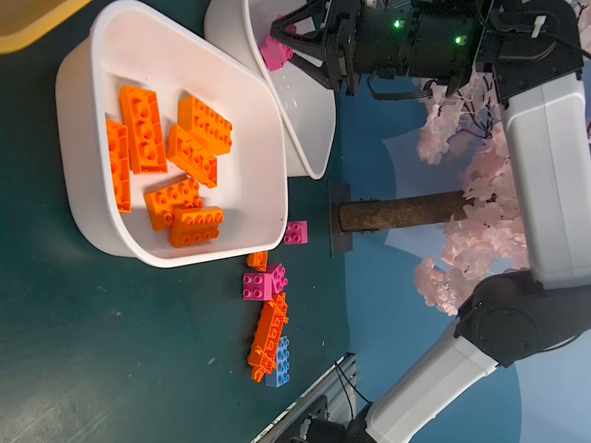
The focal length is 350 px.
Please report the distance between the lens and the surface at (321, 120). Use a full sentence.
Answer:
Seen from the camera, the surface at (321, 120) lies at a depth of 57.2 centimeters.
Which of the surface at (148, 94) and the white tub seen at (307, 116) is at the front, depth-wise? Use a full sentence.
Answer:
For the surface at (148, 94) versus the white tub seen at (307, 116), closer to the camera is the surface at (148, 94).
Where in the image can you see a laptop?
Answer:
This image doesn't seem to have a laptop in it.
Estimate, in the real 3D scene, the distance from the surface at (231, 357) to the surface at (554, 95). Use a full sentence.
Answer:
The distance from the surface at (231, 357) to the surface at (554, 95) is 38.7 centimeters.
